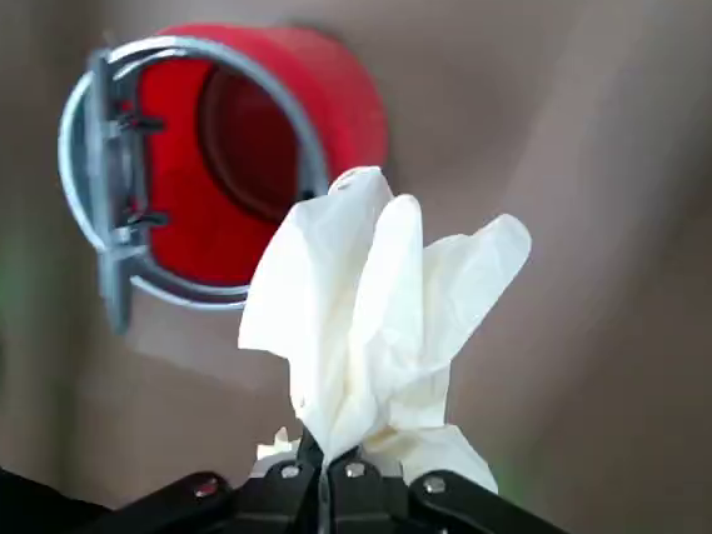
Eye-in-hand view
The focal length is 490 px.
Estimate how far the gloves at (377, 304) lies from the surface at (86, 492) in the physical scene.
0.862 m
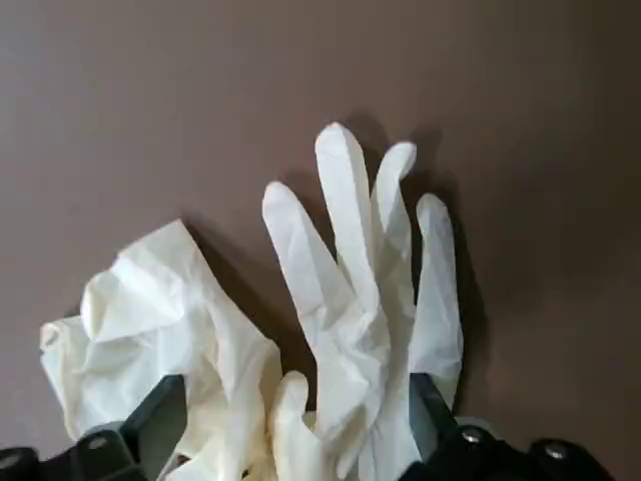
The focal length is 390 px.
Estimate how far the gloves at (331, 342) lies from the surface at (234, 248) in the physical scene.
0.054 m
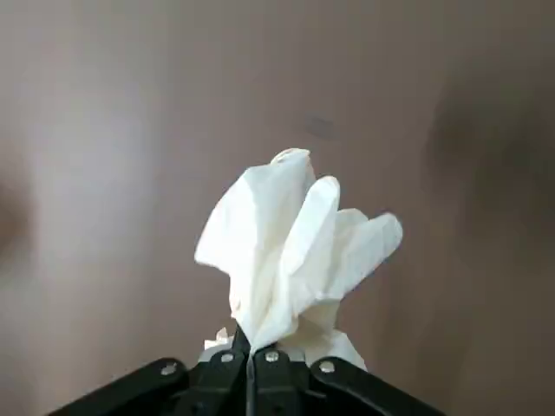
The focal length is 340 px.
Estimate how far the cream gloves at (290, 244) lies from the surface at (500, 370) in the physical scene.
0.441 m
